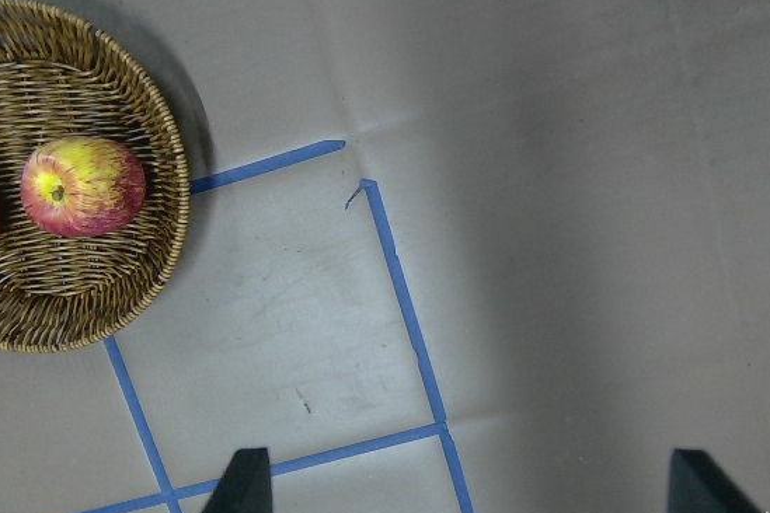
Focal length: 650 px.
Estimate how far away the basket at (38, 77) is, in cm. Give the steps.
Physical span ≈ 24.0 cm
Edges: (69, 13), (69, 348)
Span in pixels = 348 − 13 = 335 px
Distance = focal length × physical span / span in pixels = 650 × 24.0 / 335 = 46.6 cm
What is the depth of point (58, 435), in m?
0.542
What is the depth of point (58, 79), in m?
0.483
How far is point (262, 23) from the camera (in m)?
0.473
